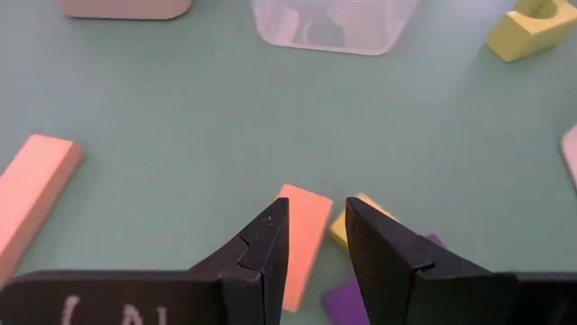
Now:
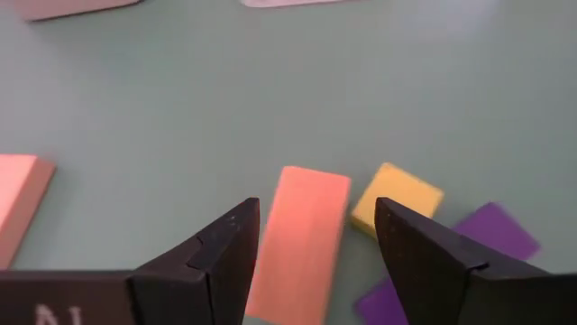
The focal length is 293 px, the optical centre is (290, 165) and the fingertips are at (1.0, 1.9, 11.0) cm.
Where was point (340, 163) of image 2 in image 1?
[324, 187]
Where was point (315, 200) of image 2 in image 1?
[305, 215]
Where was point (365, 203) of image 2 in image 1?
[340, 221]
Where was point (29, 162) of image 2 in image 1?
[66, 148]
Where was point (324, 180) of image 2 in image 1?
[312, 199]
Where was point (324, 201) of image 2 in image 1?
[310, 217]
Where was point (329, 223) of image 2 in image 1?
[313, 233]
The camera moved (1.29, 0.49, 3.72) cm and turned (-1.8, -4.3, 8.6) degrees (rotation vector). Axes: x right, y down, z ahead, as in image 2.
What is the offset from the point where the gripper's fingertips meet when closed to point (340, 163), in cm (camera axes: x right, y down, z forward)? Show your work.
Same point in image 1: (324, 187)
Lens distortion: small
Without the rotation = (324, 187) rotated by (1.8, 4.3, -8.6) degrees = (349, 171)
Disparity in x = 349 - 340 = 9 px, too small to triangulate
Depth by eye ≈ 15.2 cm
Right of the camera = (x - centre x) * depth / focal length = (340 - 290) * 15.2 / 293 = 2.6 cm
Down from the camera = (y - centre y) * depth / focal length = (163 - 165) * 15.2 / 293 = -0.1 cm
From the fingertips = (right, down, depth) - fingertips = (2.6, -0.1, 15.2) - (1.0, 1.9, 11.0) = (1.6, -2.0, 4.2) cm
Would closing now pinch that exact spot? no
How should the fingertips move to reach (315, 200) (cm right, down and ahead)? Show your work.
Same point in image 1: (305, 215)
Lens distortion: small
Without the rotation = (305, 215) rotated by (1.8, 4.3, -8.6) degrees = (334, 201)
Disparity in x = 334 - 315 = 19 px
Pixels from centre = 334 - 290 = 44 px
Depth = (focal length * move right - pixels from centre * move ahead) / disparity = (293 * 1.29 - 44 * 3.72) / 19 = (377.97 - 163.68) / 19 = 214.29 / 19 = 11.3 cm
Right of the camera = (x - centre x) * depth / focal length = (315 - 290) * 11.3 / 293 = 1.0 cm
Down from the camera = (y - centre y) * depth / focal length = (200 - 165) * 11.3 / 293 = 1.3 cm
From the fingertips = (right, down, depth) - fingertips = (1.0, 1.3, 11.3) - (1.0, 1.9, 11.0) = (0.0, -0.6, 0.3) cm
Would closing now pinch that exact spot? maybe
